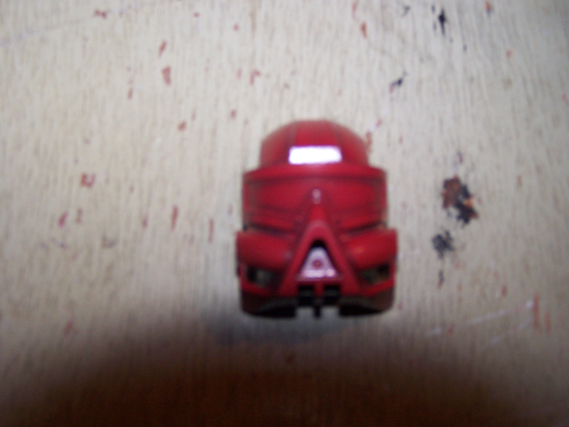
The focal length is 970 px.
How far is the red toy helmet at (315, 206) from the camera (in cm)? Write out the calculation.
Endpoints: (315, 120), (315, 316)
Actual size ≈ 3.4 cm
Apparent size = 316 - 120 = 196 px
Depth = focal length · actual size / apparent size = 970 · 3.4 / 196 = 16.8 cm
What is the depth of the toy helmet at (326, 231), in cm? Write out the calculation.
Endpoints: (316, 120), (316, 316)
Actual size ≈ 3.4 cm
Apparent size = 316 - 120 = 196 px
Depth = focal length · actual size / apparent size = 970 · 3.4 / 196 = 16.8 cm
